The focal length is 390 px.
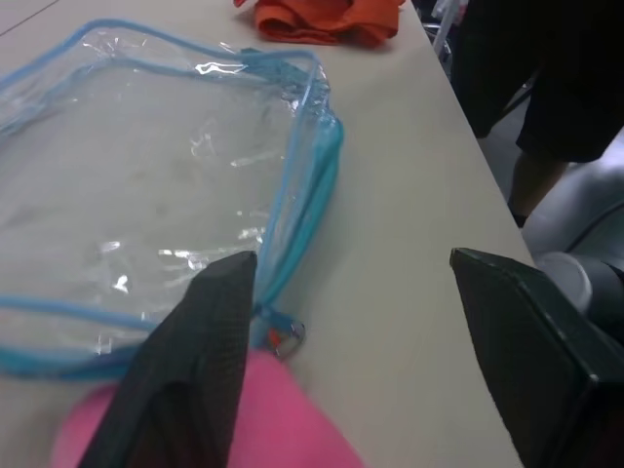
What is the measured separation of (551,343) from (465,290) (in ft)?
0.102

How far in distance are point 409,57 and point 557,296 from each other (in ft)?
1.315

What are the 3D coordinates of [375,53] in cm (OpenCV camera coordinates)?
(6.7, -19.2, 40.0)

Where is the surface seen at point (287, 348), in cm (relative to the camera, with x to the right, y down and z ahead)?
(-1.0, 4.6, 15.7)

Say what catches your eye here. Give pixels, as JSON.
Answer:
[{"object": "pom-pom", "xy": [244, 419]}]

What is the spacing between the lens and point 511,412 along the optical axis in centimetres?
7.1

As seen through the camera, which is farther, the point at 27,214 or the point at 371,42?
the point at 371,42

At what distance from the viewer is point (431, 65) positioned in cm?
40.1

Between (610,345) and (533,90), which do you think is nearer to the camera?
(610,345)

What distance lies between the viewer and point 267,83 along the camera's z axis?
0.936 ft

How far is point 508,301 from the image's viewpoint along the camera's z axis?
0.072m

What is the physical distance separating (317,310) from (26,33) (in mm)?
335

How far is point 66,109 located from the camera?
0.790 feet

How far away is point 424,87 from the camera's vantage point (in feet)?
1.183

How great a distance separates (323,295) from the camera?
17.7 centimetres

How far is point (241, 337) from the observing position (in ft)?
0.265
